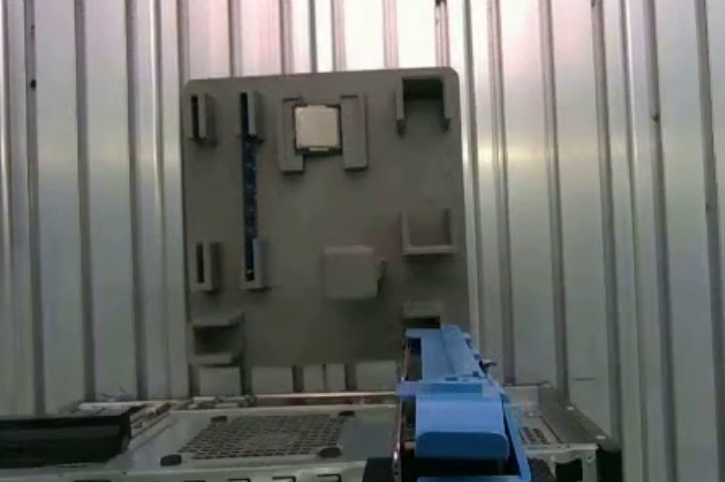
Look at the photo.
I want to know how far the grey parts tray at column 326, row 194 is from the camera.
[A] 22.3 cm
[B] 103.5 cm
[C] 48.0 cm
C
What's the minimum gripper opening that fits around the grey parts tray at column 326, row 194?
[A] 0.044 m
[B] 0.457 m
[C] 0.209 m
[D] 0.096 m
C
